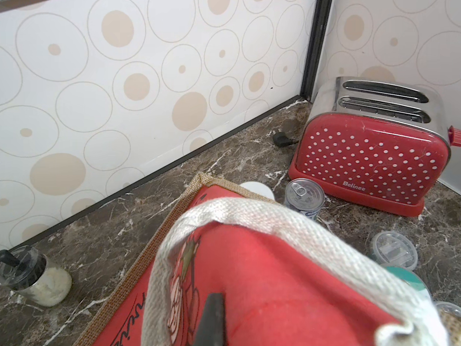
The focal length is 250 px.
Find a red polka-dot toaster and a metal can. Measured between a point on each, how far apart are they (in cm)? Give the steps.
Red polka-dot toaster: at (378, 140), depth ≈ 44.2 cm
Metal can: at (304, 198), depth ≈ 48.4 cm
Difference in the image plane ≈ 15.6 cm
Depth difference = 48.4 − 44.2 = 4.2 cm
Total distance = √(difference in the image plane² + depth difference²) = √(15.6² + 4.2²) = 16.2 cm
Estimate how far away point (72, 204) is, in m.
0.609
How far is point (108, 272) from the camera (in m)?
0.503
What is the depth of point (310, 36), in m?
0.751
